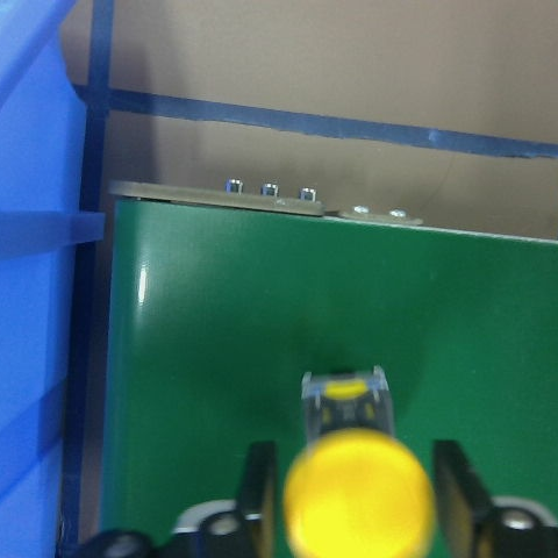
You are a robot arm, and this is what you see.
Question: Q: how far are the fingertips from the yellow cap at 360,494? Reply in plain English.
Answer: The separation between the fingertips and the yellow cap at 360,494 measures 1.3 cm.

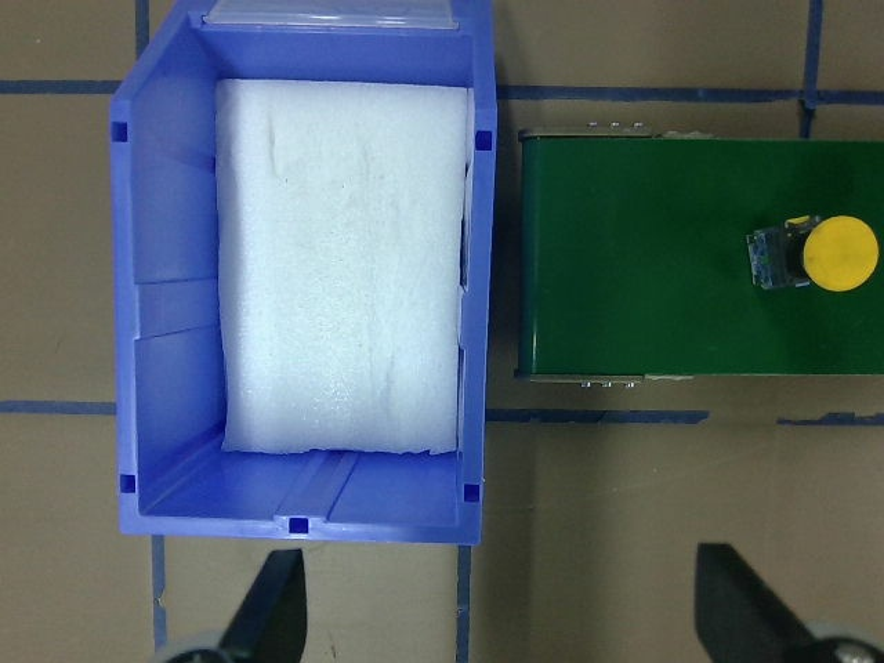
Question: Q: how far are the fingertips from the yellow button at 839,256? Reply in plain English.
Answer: The separation between the fingertips and the yellow button at 839,256 measures 27.1 cm.

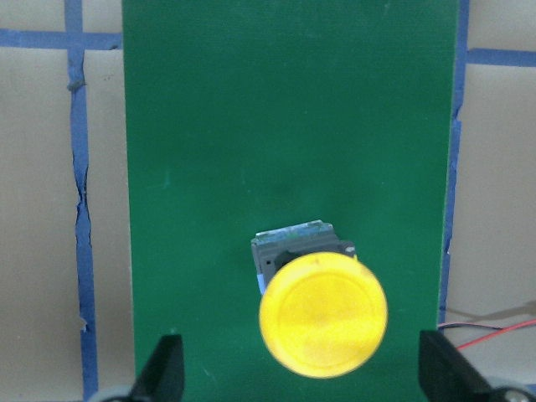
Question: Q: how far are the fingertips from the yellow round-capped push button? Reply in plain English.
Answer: The separation between the fingertips and the yellow round-capped push button measures 3.8 cm.

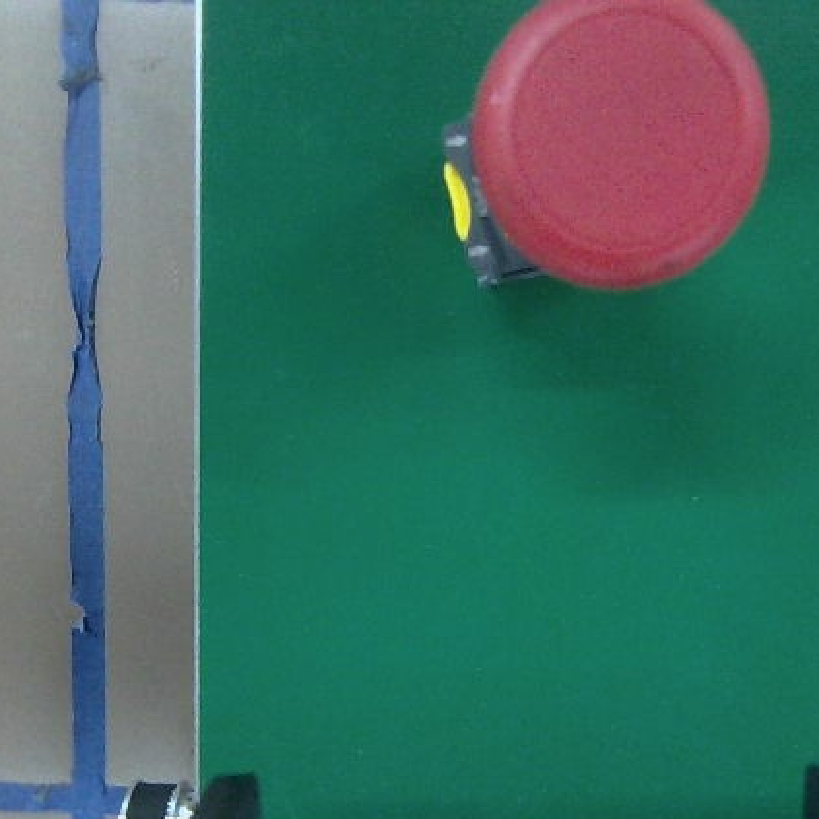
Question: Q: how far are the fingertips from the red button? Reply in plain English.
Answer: The separation between the fingertips and the red button measures 11.0 cm.

